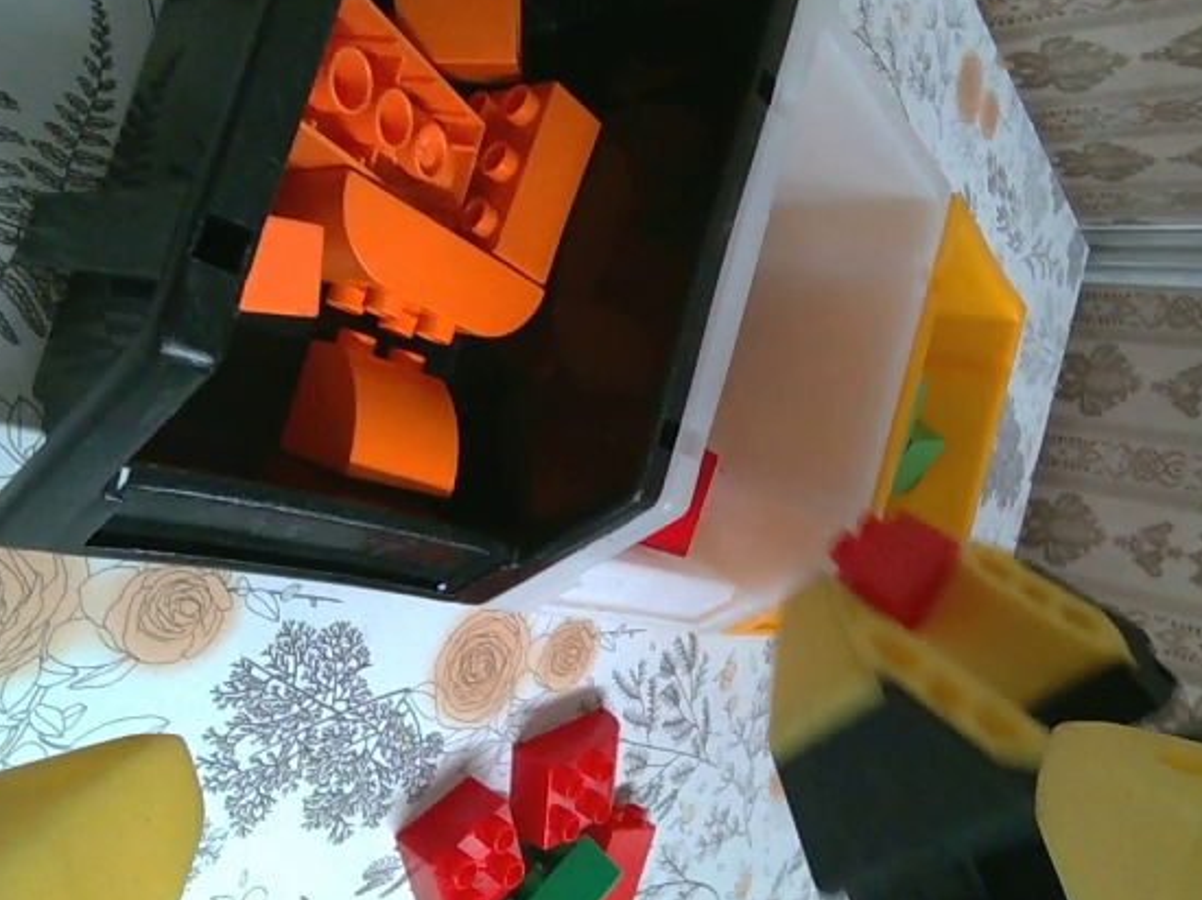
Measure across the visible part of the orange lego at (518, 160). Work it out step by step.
True size ≈ 4.5 cm
Edge pixels: (487, 248), (546, 83)
Size in the image = √((546 − 487)² + (248 − 83)²) = 175 px
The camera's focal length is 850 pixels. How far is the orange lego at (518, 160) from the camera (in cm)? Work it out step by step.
Depth = focal length × true size ÷ size in the image = 850 × 4.5 ÷ 175 = 21.9 cm
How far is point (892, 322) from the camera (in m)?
0.30
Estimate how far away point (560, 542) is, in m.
0.21
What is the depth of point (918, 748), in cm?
16.3
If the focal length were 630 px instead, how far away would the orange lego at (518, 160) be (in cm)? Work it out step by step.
Depth = focal length × true size ÷ size in the image = 630 × 4.5 ÷ 175 = 16.2 cm
